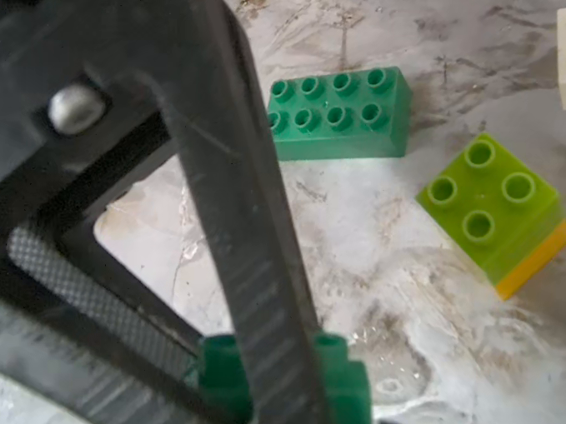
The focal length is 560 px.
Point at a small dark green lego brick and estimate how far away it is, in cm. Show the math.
Position in the image: (340, 113)
Opposite edges: (337, 73), (340, 158)
Size in pixels = sqrt((340 - 337)^2 + (158 - 73)^2) = 85 px
Actual size ≈ 3.5 cm
Distance = focal length * actual size / size in pixels = 560 * 3.5 / 85 = 23.1 cm
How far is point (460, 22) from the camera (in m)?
0.257
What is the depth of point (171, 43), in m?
0.070
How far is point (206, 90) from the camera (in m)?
0.071
